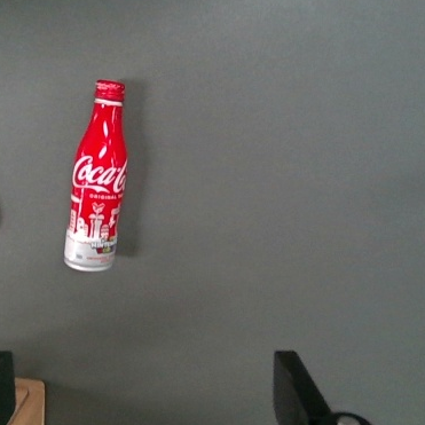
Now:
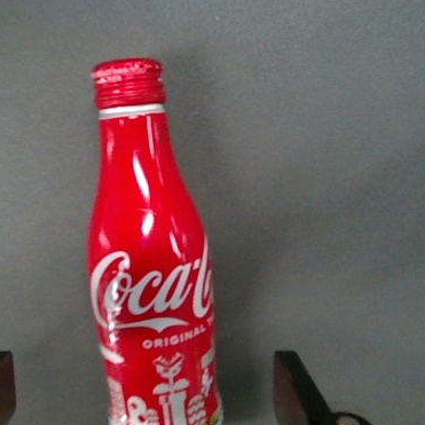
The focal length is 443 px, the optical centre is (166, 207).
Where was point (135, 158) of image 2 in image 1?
[105, 122]
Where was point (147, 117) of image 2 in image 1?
[114, 106]
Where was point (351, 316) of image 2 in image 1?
[185, 217]
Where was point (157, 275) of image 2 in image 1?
[101, 169]
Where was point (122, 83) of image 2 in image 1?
[106, 90]
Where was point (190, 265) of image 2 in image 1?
[116, 169]
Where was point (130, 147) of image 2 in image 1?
[104, 117]
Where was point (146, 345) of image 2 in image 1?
[90, 196]
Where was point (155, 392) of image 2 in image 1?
[89, 217]
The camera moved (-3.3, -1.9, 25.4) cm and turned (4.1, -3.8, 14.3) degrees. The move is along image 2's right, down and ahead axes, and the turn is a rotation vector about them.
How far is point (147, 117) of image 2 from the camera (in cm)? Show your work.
Same point in image 1: (114, 106)
Lens distortion: small
With the camera's turn undone = (114, 106) rotated by (-4.1, 3.8, -14.3) degrees = (125, 151)
Disparity in y = 151 - 117 = 34 px
Pixels from centre = 151 - 207 = -56 px
Depth = (focal length × move down - pixels from centre × move ahead) / disparity = (443 × (-1.9) - (-56) × 25.4) / 34 = (-841.7 - (-1422.4)) / 34 = 580.7 / 34 = 17.1 cm
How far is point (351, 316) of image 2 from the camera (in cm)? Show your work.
Same point in image 1: (185, 217)
Lens distortion: small
With the camera's turn undone = (185, 217) rotated by (-4.1, 3.8, -14.3) degrees = (220, 240)
Disparity in x = 220 - 351 = -131 px
Pixels from centre = 220 - 166 = 54 px
Depth = (focal length × move right - pixels from centre × move ahead) / disparity = (443 × (-3.3) - 54 × 25.4) / (-131) = (-1461.9 - 1371.6) / (-131) = -2833.5 / (-131) = 21.6 cm
